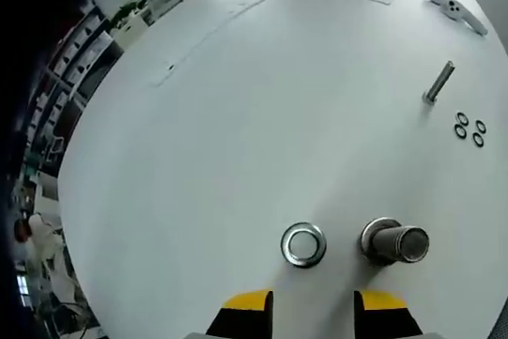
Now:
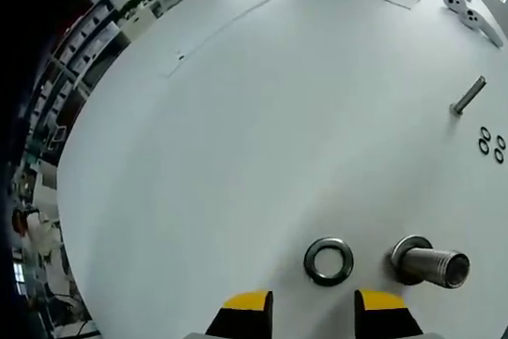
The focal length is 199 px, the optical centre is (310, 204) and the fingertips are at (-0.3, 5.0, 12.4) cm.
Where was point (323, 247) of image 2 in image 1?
[297, 232]
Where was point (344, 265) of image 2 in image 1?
[318, 249]
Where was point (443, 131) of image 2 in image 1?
[416, 119]
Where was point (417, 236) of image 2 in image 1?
[387, 218]
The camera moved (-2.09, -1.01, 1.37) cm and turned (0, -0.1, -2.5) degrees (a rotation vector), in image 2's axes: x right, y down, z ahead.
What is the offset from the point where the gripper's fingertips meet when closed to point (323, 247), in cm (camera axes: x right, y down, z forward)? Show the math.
Same point in image 1: (297, 232)
Lens distortion: small
Corrected for the turn = (297, 232) rotated by (0, 0.1, 2.5) degrees = (296, 231)
Shift in x = 296 - 323 = -27 px
Pixels from centre = 296 - 310 = -14 px
Depth = (focal length * move right - pixels from centre * move ahead) / shift = (199 * (-2.09) - (-14) * 1.37) / (-27) = (-415.91 - (-19.18)) / (-27) = -396.73 / (-27) = 14.7 cm
Right of the camera = (x - centre x) * depth / focal length = (323 - 310) * 14.7 / 199 = 1.0 cm
Down from the camera = (y - centre y) * depth / focal length = (247 - 204) * 14.7 / 199 = 3.2 cm
Offset = (right, down, depth) - fingertips = (1.0, 3.2, 14.7) - (-0.3, 5.0, 12.4) = (1.3, -1.8, 2.3) cm
Between the fingers? no
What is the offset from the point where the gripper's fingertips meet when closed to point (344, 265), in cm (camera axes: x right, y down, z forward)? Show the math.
Same point in image 1: (318, 249)
Lens distortion: small
Corrected for the turn = (318, 249) rotated by (0, 0.1, 2.5) degrees = (316, 249)
Shift in x = 316 - 344 = -28 px
Pixels from centre = 316 - 310 = 6 px
Depth = (focal length * move right - pixels from centre * move ahead) / shift = (199 * (-2.09) - 6 * 1.37) / (-28) = (-415.91 - 8.22) / (-28) = -424.13 / (-28) = 15.1 cm
Right of the camera ~ 2.7 cm
Down from the camera ~ 4.8 cm
Offset = (right, down, depth) - fingertips = (2.7, 4.8, 15.1) - (-0.3, 5.0, 12.4) = (3.0, -0.2, 2.7) cm
Between the fingers? no
